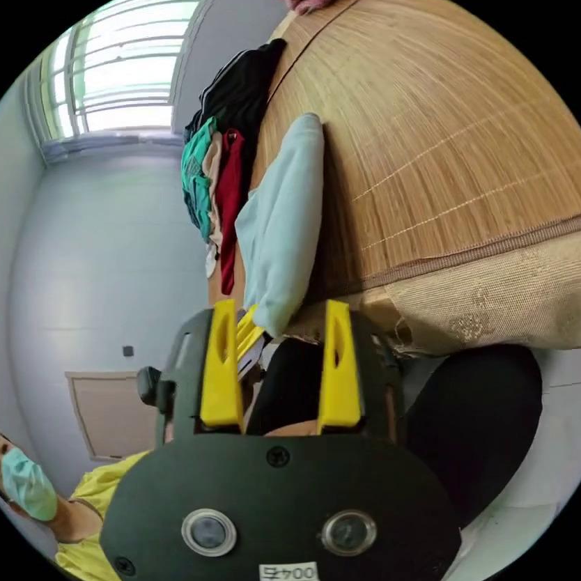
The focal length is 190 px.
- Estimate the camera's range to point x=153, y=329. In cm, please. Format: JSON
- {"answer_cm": 222.2}
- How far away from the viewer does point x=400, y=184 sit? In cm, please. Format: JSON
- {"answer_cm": 22.6}
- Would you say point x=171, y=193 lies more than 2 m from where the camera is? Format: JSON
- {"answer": true}
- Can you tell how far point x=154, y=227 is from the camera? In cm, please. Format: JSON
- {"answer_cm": 238.5}
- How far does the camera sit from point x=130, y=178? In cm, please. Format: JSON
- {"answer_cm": 221.8}
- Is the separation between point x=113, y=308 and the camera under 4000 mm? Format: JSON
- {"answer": true}
